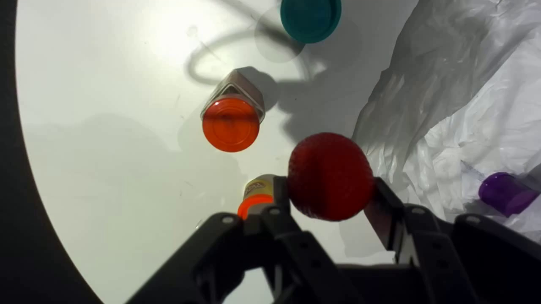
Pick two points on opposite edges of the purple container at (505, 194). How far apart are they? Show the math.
Physical size ≈ 4.9 cm
Endpoints: (496, 210), (517, 177)
Apparent size = sqrt((517 - 496)^2 + (210 - 177)^2) = 39 px
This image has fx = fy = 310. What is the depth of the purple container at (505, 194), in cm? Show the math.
Depth = focal length * physical size / apparent size = 310 * 4.9 / 39 = 38.9 cm
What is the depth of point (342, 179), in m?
0.150
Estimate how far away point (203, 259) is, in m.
0.096
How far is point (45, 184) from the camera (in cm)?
35.9
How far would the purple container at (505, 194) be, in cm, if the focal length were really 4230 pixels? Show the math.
Depth = focal length * physical size / apparent size = 4230 * 4.9 / 39 = 531.5 cm
